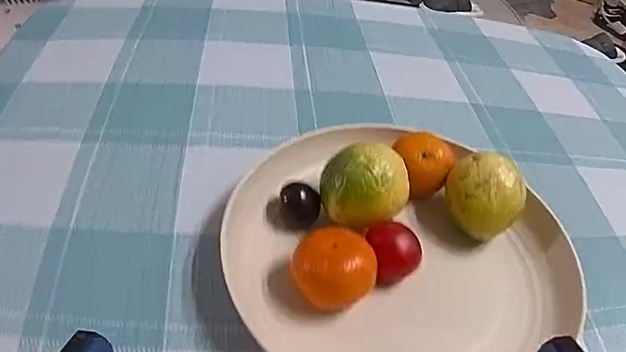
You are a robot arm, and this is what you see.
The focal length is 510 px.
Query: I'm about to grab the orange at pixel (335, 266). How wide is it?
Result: 3.9 cm
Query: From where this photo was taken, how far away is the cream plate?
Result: 23.7 cm
